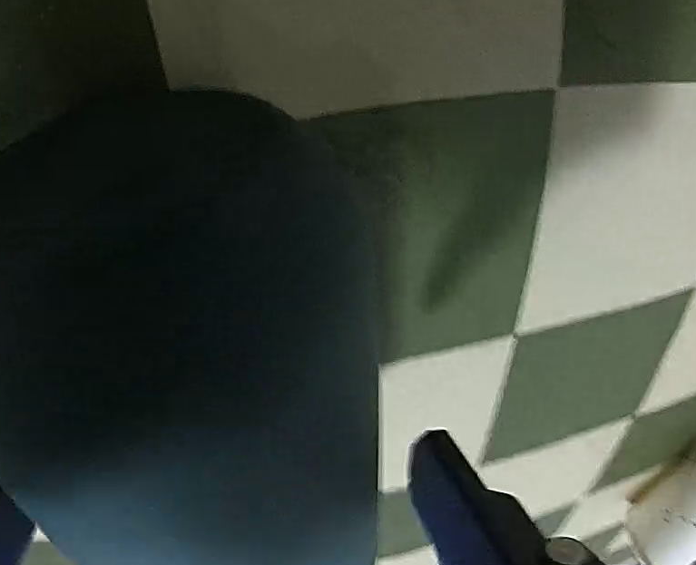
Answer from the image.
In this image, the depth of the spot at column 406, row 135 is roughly 13.4 cm.
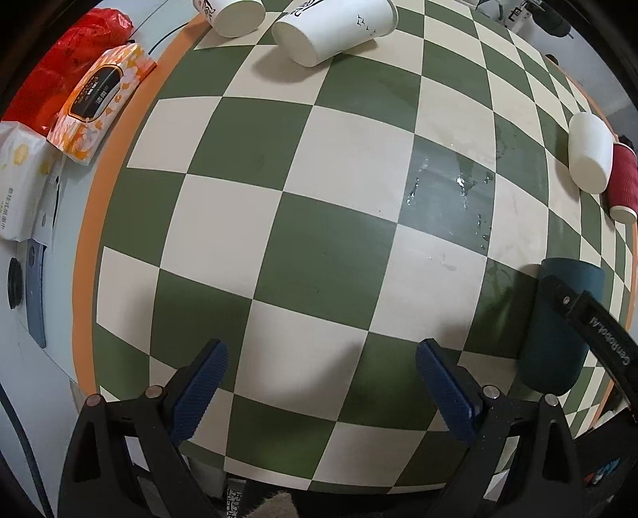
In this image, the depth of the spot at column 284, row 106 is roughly 15.6 cm.
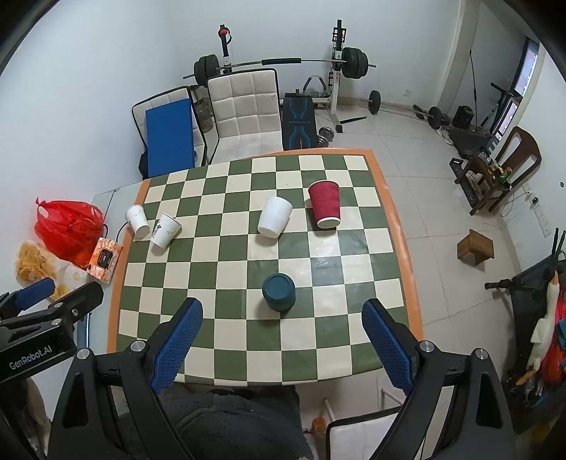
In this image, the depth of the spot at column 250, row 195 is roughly 64.8 cm.
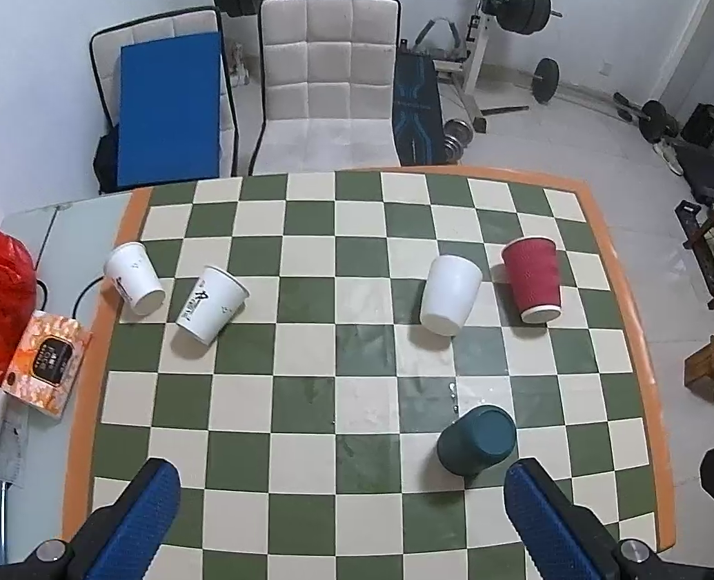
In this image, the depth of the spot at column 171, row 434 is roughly 47.7 cm.
